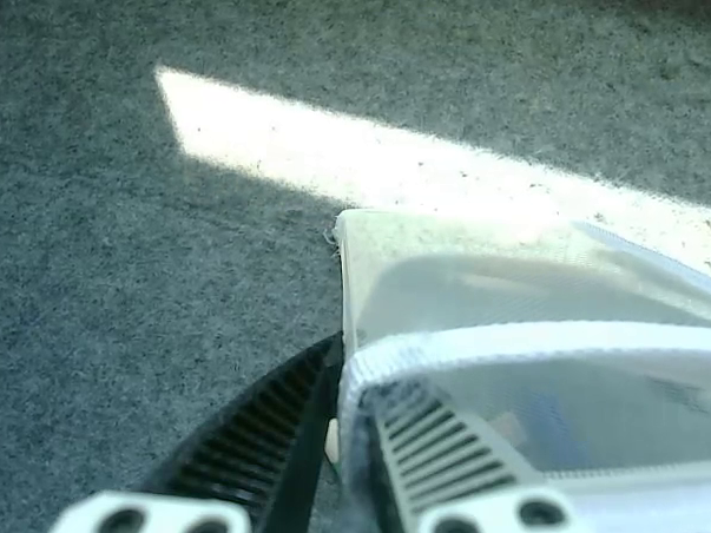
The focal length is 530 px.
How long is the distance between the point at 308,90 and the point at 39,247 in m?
0.173

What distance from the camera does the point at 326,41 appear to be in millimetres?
321

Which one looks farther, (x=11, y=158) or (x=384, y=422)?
(x=11, y=158)

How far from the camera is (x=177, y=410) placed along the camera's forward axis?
27.8cm

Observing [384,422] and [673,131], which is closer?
[384,422]

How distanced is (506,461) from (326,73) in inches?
10.83

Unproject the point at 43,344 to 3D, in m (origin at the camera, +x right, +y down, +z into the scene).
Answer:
(-0.165, 0.041, 0.284)

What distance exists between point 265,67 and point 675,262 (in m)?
0.254

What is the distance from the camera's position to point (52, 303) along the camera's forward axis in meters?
0.288

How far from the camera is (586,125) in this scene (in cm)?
31.4

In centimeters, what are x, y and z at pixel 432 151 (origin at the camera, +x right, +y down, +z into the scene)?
(4.4, -6.7, 30.9)

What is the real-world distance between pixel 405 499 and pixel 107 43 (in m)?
0.326

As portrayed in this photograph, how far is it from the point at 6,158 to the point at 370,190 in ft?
0.674

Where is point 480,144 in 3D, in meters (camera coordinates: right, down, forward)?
(0.073, -0.071, 0.310)

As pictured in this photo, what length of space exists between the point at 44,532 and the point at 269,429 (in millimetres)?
238

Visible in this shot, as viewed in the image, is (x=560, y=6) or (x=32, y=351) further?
(x=560, y=6)

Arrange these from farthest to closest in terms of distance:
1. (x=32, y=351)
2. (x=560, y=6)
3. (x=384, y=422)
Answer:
(x=560, y=6)
(x=32, y=351)
(x=384, y=422)

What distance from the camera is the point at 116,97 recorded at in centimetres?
31.1

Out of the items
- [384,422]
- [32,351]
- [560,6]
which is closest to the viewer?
[384,422]

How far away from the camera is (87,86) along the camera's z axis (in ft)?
1.022

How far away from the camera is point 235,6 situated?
32.4 cm

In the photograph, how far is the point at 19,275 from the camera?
0.952ft

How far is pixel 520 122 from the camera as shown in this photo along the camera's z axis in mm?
314
